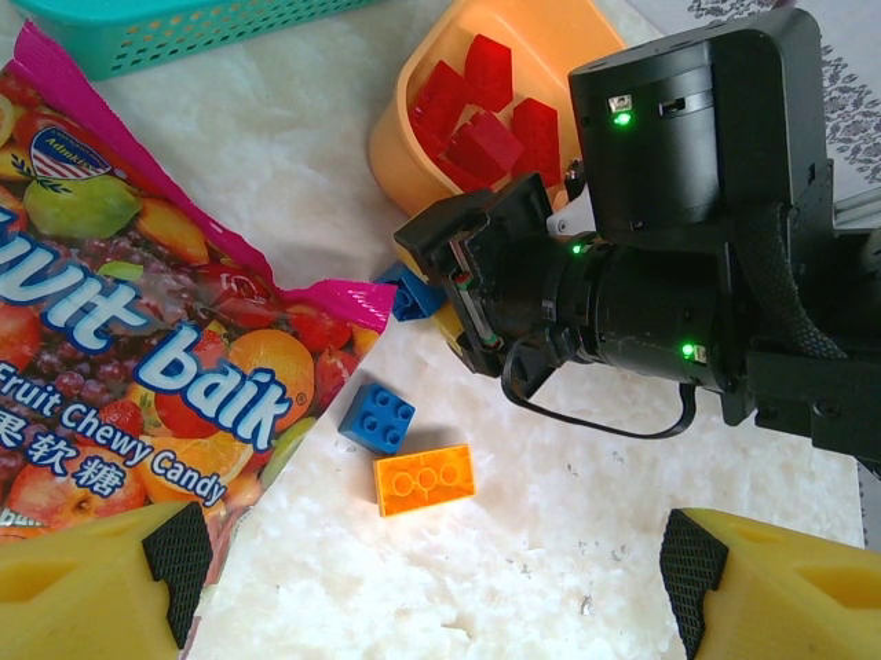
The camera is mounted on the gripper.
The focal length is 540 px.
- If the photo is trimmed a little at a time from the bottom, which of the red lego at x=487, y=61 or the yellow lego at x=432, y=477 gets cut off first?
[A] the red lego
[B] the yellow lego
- B
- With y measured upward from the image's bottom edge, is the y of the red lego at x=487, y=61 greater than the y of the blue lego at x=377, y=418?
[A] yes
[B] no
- A
